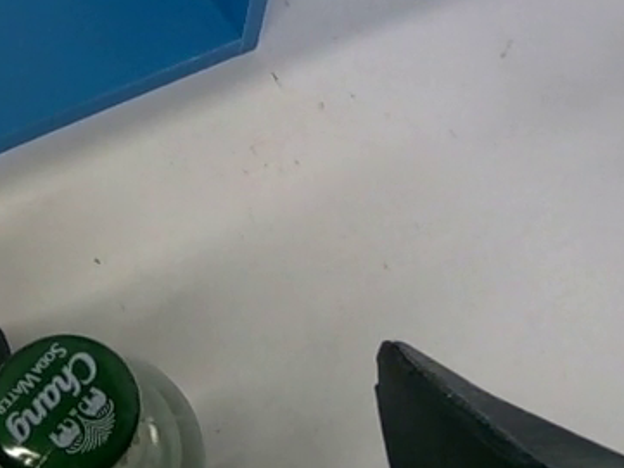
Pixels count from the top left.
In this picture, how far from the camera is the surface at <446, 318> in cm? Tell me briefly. The surface at <446, 318> is at a depth of 33.2 cm.
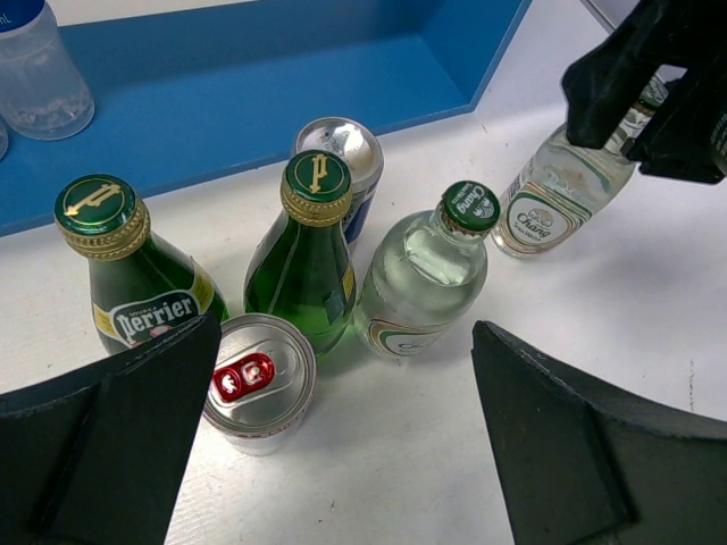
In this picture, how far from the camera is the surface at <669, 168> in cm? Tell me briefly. The surface at <669, 168> is at a depth of 23.2 cm.
